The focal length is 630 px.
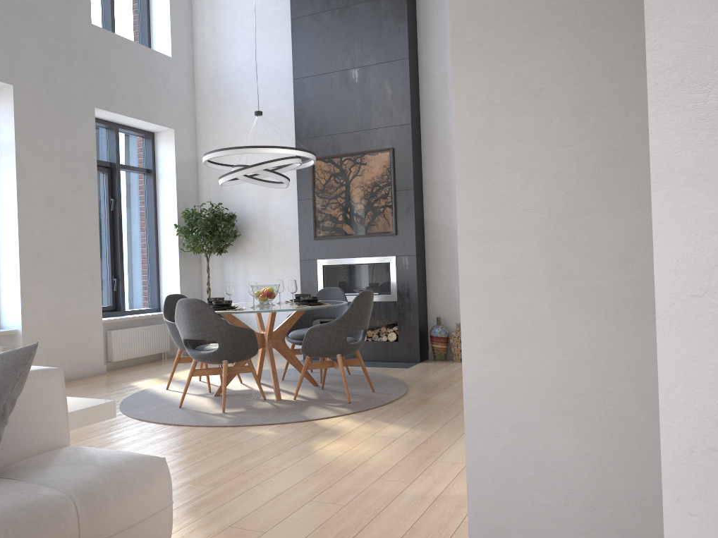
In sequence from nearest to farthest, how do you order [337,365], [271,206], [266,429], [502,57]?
[502,57], [266,429], [337,365], [271,206]

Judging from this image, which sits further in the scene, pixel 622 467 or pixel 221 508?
pixel 221 508

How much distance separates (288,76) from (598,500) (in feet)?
23.0

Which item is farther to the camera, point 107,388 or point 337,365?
point 107,388

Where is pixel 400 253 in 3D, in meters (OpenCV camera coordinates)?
(0.47, -0.17, 7.05)

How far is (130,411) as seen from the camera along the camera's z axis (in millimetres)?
4947

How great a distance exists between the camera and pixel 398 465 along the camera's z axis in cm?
338

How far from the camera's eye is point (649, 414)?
1.93 metres

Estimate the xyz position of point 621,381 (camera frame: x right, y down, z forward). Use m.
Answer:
(0.82, 0.35, 1.96)

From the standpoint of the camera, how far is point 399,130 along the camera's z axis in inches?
277

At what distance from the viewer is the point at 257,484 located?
315 centimetres

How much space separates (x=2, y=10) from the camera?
19.9 feet

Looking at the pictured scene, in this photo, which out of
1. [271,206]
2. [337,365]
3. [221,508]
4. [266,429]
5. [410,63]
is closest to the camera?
[221,508]

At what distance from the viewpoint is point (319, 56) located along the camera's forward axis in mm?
7449

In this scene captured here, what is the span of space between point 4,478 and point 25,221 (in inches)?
190

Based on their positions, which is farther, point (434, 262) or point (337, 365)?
point (434, 262)

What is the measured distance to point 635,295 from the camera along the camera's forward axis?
194 cm

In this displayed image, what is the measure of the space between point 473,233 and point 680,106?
1.42 metres

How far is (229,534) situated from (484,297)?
4.72ft

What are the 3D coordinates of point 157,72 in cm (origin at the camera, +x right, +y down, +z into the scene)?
(-257, -250, 798)

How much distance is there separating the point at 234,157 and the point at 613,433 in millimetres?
7156

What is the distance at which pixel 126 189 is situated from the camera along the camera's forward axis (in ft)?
26.4

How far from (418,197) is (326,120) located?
1455 millimetres
